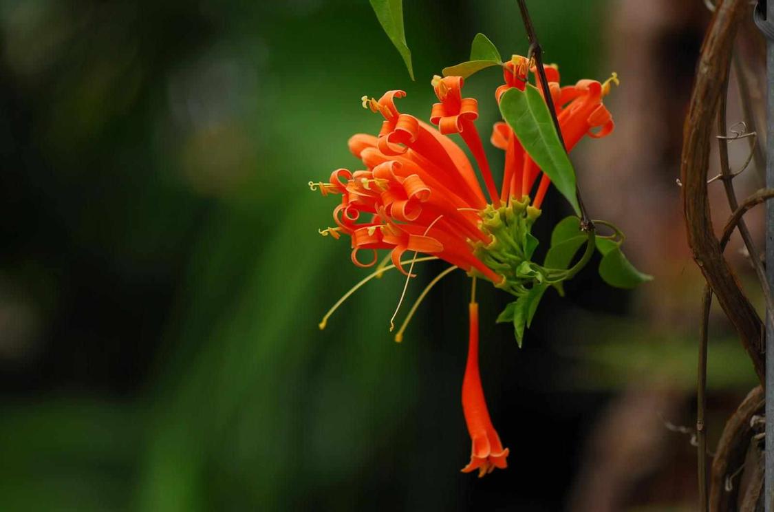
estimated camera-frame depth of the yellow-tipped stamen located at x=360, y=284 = 43 centimeters
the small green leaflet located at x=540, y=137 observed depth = 33 centimeters
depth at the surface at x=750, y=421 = 37 centimeters
